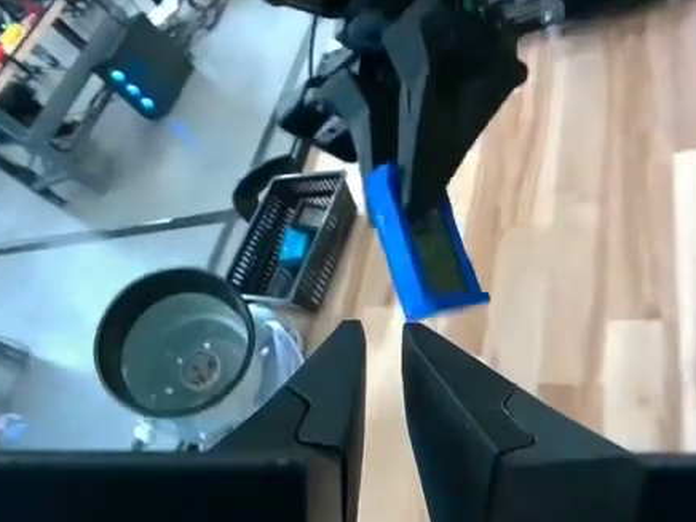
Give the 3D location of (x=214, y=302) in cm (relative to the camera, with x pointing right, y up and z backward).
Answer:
(-10.7, -3.3, -41.3)

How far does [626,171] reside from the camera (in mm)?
428

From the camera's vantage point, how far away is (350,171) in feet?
2.024

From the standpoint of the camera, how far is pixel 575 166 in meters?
0.457

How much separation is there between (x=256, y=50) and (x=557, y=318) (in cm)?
318.9

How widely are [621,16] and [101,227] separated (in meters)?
3.146

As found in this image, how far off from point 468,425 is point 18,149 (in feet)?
13.287

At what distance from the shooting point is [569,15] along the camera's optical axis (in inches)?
21.45

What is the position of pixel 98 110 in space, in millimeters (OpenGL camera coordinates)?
(-1666, 1000, -3405)

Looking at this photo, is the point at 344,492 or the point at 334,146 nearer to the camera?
the point at 344,492

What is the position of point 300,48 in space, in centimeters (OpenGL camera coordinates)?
(-26.4, 117.9, -287.3)

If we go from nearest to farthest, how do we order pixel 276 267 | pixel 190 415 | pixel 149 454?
pixel 149 454 < pixel 190 415 < pixel 276 267

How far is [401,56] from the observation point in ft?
0.699

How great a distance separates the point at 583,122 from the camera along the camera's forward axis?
479 mm

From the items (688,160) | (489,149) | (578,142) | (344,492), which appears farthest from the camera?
(489,149)

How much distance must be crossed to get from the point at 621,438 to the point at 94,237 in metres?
3.255

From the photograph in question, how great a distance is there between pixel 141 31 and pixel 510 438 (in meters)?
3.767

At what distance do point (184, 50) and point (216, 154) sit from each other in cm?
143.0

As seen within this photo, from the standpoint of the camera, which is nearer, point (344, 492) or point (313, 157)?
point (344, 492)

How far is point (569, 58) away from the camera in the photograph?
529 mm

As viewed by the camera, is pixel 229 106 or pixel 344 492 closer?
pixel 344 492

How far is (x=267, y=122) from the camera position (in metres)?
2.641

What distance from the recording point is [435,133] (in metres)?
0.211
